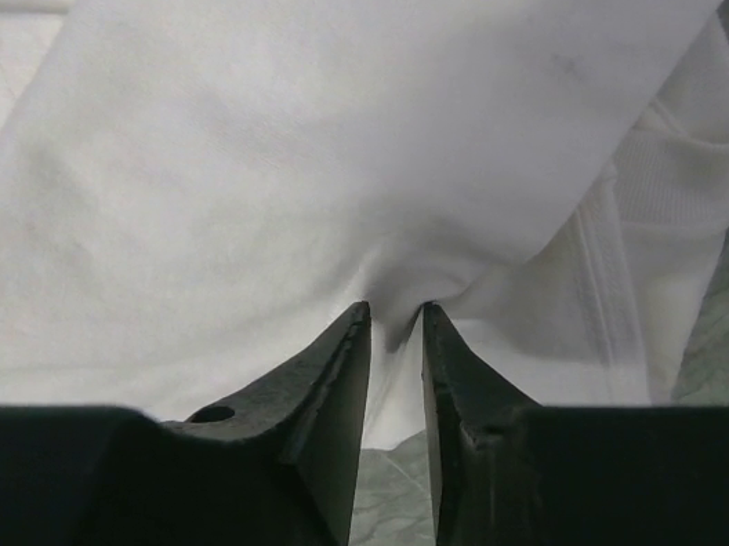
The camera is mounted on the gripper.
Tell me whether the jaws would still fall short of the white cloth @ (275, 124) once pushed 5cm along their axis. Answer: Nope
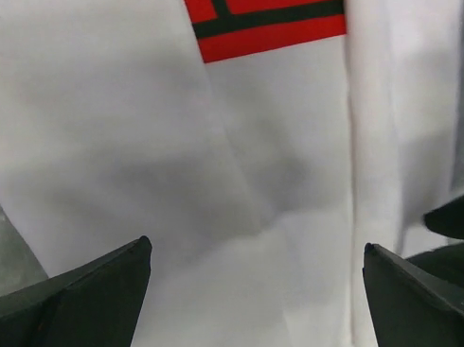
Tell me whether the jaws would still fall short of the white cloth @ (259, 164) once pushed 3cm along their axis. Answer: Yep
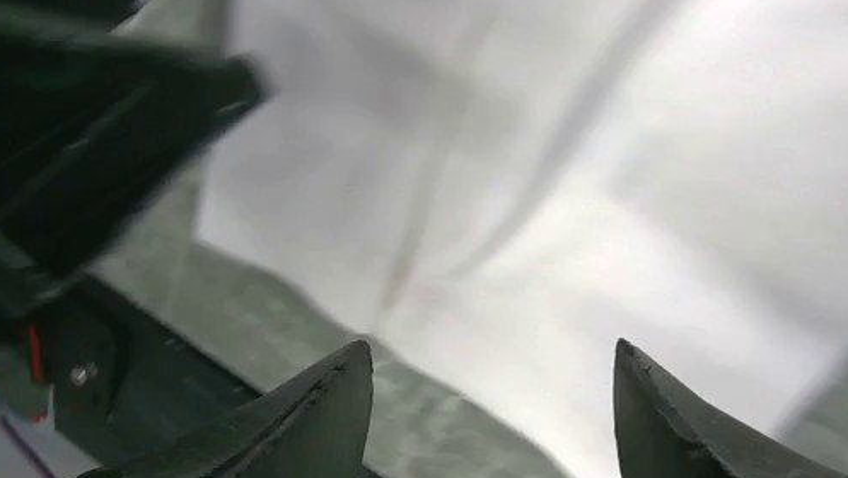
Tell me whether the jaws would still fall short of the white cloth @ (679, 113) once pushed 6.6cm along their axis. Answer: Yep
